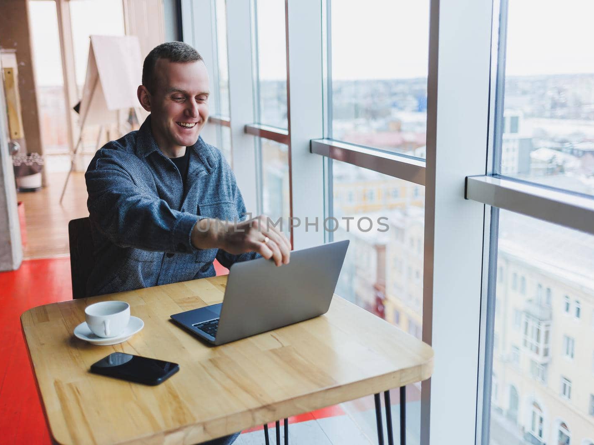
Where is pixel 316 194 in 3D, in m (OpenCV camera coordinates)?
(0.09, -0.13, 2.82)

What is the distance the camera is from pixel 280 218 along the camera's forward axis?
2.06 metres

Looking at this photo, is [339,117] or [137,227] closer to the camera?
[137,227]

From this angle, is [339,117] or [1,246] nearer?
[339,117]

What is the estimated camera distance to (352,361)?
3.67ft

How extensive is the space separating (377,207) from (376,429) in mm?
900

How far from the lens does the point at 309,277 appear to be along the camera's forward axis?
4.04 feet

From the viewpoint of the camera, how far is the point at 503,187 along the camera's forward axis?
4.80 feet

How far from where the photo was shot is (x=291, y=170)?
2777 millimetres

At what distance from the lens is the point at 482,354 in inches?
68.3

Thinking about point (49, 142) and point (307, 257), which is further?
point (49, 142)

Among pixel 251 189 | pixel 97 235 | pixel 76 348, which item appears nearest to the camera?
pixel 76 348

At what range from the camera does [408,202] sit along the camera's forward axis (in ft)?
6.69

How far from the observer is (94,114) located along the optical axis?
471cm

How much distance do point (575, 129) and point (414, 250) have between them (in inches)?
30.8

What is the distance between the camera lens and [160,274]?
67.1 inches

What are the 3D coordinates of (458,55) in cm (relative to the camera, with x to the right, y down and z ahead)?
(42, -44, 153)

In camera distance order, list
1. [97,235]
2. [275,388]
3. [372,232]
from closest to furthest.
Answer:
[275,388] → [97,235] → [372,232]

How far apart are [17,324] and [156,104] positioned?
2.18 m

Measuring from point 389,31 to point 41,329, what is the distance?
155cm

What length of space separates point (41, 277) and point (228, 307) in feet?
11.6

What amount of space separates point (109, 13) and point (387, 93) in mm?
3336

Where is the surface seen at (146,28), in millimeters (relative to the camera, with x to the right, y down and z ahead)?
(-1265, -1630, 4918)
